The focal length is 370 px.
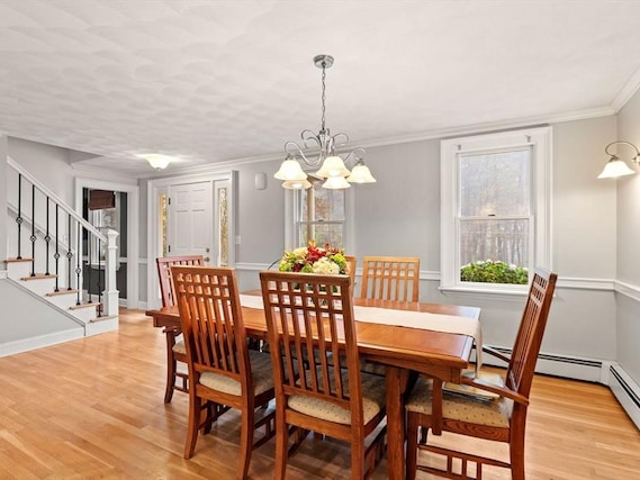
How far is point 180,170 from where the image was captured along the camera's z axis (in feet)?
18.8

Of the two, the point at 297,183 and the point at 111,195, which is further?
the point at 111,195

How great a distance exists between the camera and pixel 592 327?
10.5 feet

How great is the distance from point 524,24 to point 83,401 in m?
3.81

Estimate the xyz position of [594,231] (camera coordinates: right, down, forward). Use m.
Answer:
(2.36, -0.08, 3.18)

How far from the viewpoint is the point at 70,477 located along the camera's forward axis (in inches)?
78.2

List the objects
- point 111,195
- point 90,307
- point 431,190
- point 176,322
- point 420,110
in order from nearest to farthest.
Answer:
point 176,322 < point 420,110 < point 431,190 < point 90,307 < point 111,195

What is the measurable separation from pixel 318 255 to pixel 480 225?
82.0 inches

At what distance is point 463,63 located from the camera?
234cm

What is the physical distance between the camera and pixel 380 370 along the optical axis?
2.43m

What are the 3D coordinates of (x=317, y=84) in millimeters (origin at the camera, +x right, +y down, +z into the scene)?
(-15, -1109, 2666)

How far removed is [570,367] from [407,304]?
5.98 feet

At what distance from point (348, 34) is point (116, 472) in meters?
2.66

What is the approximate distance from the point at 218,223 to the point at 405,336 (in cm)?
412

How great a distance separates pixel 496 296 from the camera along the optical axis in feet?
11.7

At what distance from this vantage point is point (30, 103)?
10.0ft

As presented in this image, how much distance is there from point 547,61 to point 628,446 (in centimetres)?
241

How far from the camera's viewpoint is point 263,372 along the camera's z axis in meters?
2.12

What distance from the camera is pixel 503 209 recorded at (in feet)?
11.8

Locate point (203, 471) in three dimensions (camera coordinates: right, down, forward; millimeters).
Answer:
(-631, 1253, 2027)

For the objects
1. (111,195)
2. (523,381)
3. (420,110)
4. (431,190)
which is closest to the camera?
(523,381)
